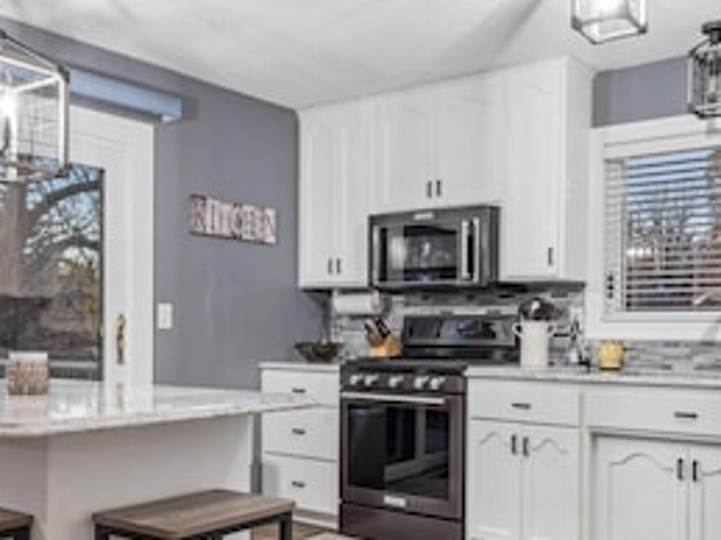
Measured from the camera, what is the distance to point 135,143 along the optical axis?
4.40 meters

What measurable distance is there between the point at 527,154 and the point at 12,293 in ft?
8.01

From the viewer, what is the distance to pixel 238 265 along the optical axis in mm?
4855

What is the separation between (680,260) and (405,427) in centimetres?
155

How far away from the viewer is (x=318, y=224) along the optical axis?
16.8 feet

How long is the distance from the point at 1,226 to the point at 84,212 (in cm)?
44

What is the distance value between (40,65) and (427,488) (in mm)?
2563

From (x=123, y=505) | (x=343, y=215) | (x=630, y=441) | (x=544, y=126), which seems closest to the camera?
(x=123, y=505)

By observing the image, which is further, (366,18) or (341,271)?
(341,271)

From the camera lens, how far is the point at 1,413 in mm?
1954

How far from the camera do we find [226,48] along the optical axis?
418cm

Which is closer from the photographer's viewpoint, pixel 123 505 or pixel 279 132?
pixel 123 505

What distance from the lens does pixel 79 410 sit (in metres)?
2.05

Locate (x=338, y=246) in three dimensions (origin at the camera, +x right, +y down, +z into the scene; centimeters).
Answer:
(-11, -12, 502)

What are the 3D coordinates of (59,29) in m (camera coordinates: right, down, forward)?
(-1.29, -1.04, 4.00)

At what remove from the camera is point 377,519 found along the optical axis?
422cm

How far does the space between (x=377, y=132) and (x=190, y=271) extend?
126 cm

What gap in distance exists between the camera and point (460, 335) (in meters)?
4.57

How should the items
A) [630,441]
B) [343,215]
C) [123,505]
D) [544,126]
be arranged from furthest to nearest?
[343,215], [544,126], [630,441], [123,505]

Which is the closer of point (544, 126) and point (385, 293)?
point (544, 126)

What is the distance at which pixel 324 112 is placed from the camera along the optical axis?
201 inches

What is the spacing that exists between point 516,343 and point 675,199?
105 cm

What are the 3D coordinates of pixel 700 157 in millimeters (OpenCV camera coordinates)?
(1603, -524, 4036)
